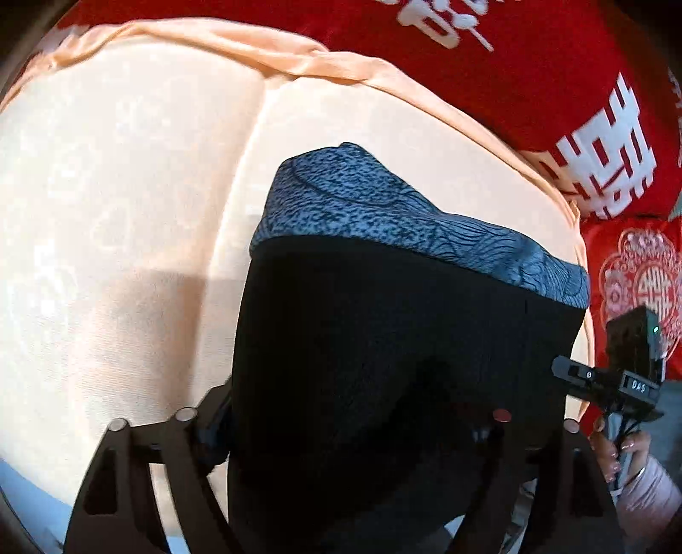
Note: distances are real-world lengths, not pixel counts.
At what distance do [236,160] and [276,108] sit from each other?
0.079m

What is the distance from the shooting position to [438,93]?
0.799ft

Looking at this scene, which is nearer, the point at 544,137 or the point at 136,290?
the point at 136,290

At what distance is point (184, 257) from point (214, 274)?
0.076 ft

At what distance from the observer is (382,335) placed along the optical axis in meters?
0.090

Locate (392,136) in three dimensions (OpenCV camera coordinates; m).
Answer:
(0.049, -0.151, 0.223)

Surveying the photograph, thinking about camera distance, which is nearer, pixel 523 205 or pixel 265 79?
pixel 265 79

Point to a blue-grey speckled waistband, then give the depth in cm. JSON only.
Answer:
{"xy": [405, 222], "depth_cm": 9.2}

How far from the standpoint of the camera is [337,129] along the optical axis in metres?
0.206

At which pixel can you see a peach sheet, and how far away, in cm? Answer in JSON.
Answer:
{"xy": [128, 192], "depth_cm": 12.3}

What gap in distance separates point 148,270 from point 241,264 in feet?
0.212

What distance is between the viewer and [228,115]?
16.7 centimetres

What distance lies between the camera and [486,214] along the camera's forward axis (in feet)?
0.838

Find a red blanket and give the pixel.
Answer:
(533, 64)

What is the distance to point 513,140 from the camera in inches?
11.14

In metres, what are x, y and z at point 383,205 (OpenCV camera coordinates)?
(0.015, -0.032, 0.094)

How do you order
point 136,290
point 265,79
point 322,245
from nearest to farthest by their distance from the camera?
point 322,245
point 136,290
point 265,79

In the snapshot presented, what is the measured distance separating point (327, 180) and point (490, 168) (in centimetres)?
28.8

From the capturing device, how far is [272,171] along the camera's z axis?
7.37 inches

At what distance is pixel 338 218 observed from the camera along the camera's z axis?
0.289 feet

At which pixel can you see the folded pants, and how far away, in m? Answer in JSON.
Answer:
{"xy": [384, 362], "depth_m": 0.089}
